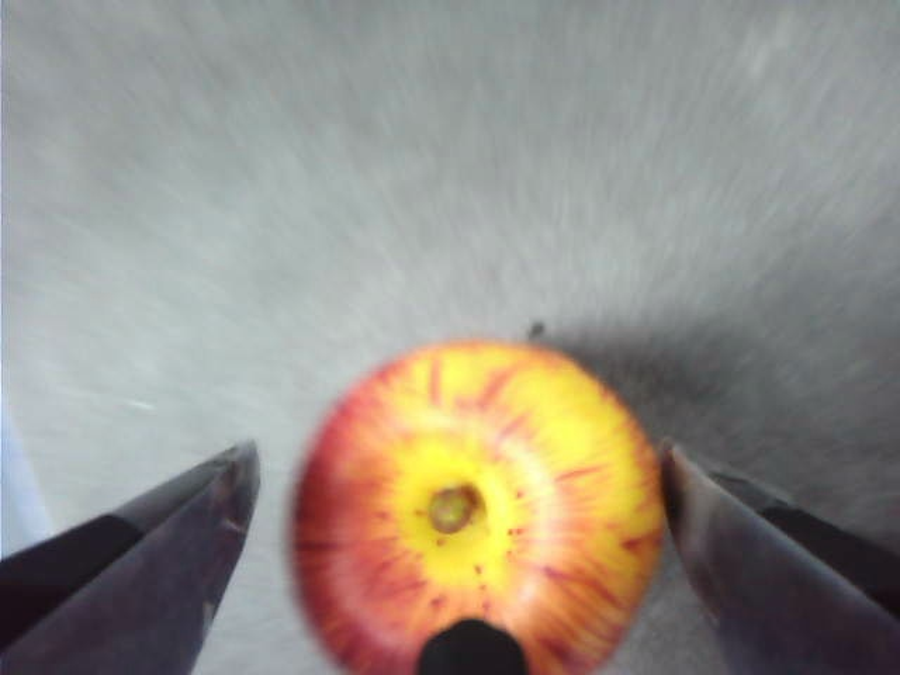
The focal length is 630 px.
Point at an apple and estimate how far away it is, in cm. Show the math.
Location: (480, 484)
Endpoints: (293, 508), (661, 508)
Span in the image = 661 - 293 = 368 px
True span ≈ 6.2 cm
Depth = focal length · true span / span in the image = 630 · 6.2 / 368 = 10.6 cm
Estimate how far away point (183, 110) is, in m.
0.201
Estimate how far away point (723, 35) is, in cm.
18.1
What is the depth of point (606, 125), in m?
0.181
